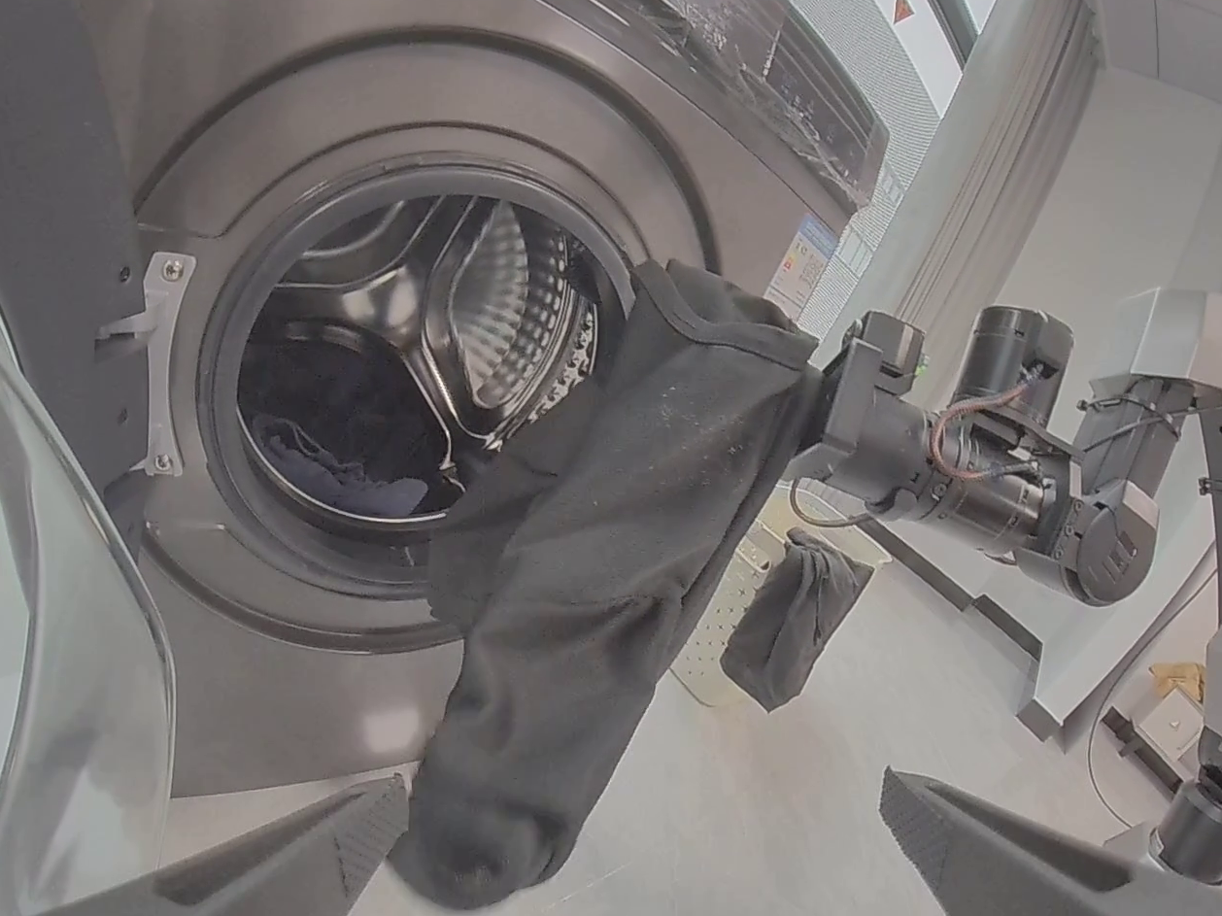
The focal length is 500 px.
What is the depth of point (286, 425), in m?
0.408
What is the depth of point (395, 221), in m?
0.449
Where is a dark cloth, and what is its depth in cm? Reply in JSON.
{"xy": [818, 584], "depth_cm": 70.1}
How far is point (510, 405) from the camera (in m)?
0.692
